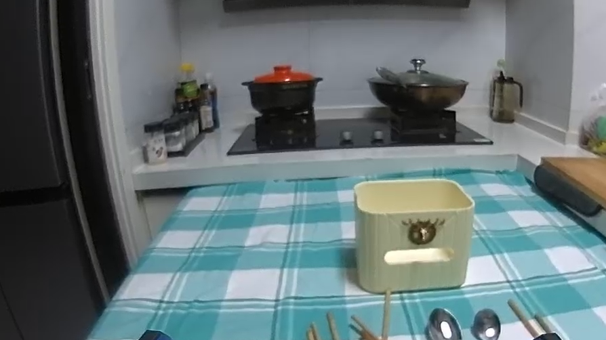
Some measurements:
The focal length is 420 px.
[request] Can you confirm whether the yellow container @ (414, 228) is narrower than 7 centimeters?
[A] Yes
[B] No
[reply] B
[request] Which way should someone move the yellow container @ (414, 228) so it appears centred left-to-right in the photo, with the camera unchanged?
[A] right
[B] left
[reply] B
